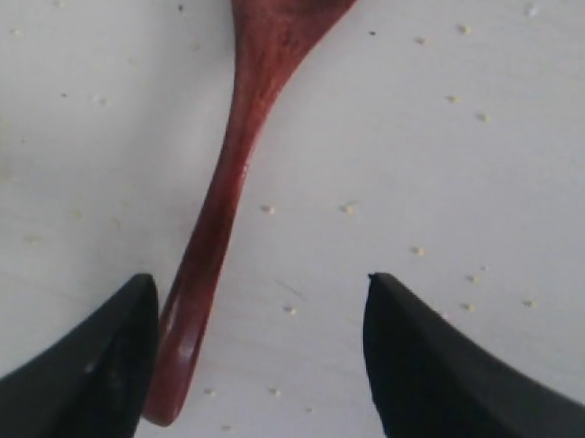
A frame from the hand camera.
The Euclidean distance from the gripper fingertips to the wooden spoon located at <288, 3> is 7.7 centimetres.
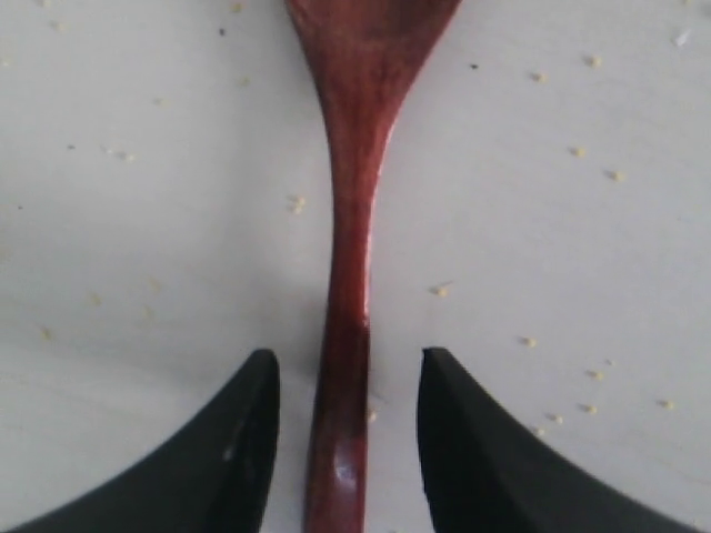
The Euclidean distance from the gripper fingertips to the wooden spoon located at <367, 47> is 7.1 centimetres.
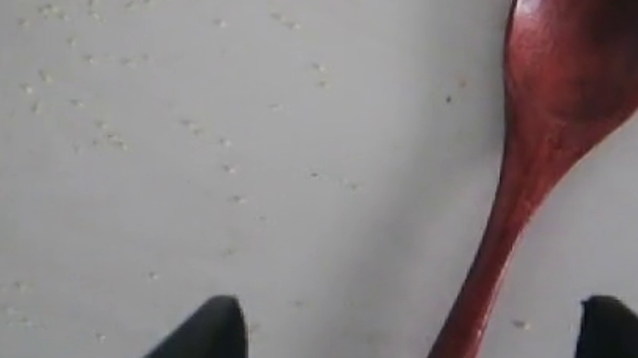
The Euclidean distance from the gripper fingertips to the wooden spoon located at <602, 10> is 10.5 centimetres.
